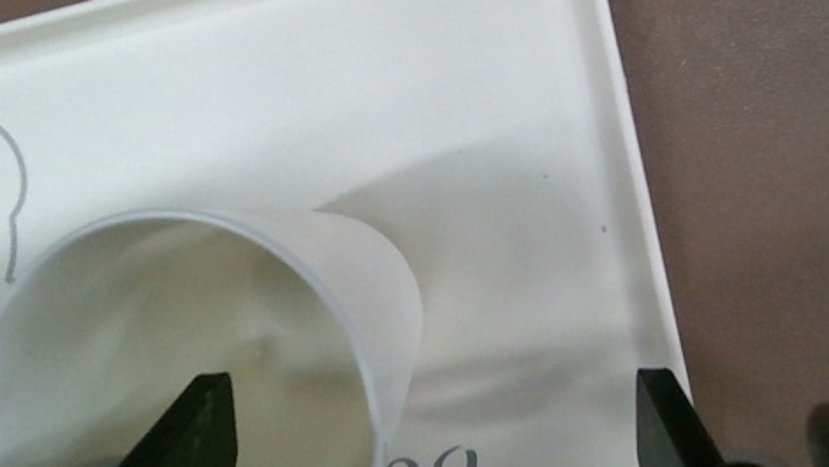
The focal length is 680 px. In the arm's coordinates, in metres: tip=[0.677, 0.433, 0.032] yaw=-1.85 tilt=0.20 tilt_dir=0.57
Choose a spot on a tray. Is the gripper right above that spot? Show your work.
Tray: at (410, 76)
Spot straight below the gripper: (456, 345)
Offset right in the image ≈ -0.012 m
Offset up in the image ≈ 0.077 m
Image right, in the arm's axes = (cos(yaw), sin(yaw)) = (cos(-1.85), sin(-1.85)) = (-0.276, -0.961)
Image up, in the arm's axes = (-sin(yaw), cos(yaw)) = (0.961, -0.276)
Move = offset right · image right + offset up · image up = -0.012 · (-0.276, -0.961) + 0.077 · (0.961, -0.276) = (0.077, -0.010) m
Goal = tip + move = (0.677, 0.433) + (0.077, -0.010) = (0.754, 0.423) m
Distance to move = √(0.077² + (-0.010)²) = 0.078 m
Lined up (within 0.02 m)? 0.078 ≥ 0.02, so no
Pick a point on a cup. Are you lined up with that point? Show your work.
Cup: at (301, 305)
Spot straight below the gripper: (456, 345)
Offset right in the image ≈ -0.045 m
Offset up in the image ≈ 0.011 m
Image right, in the arm's axes = (cos(yaw), sin(yaw)) = (cos(-1.85), sin(-1.85)) = (-0.276, -0.961)
Image up, in the arm's axes = (-sin(yaw), cos(yaw)) = (0.961, -0.276)
Move = offset right · image right + offset up · image up = -0.045 · (-0.276, -0.961) + 0.011 · (0.961, -0.276) = (0.023, 0.040) m
Goal = tip + move = (0.677, 0.433) + (0.023, 0.040) = (0.700, 0.473) m
Distance to move = √(0.023² + 0.040²) = 0.046 m
Lined up (within 0.02 m)? 0.046 ≥ 0.02, so no
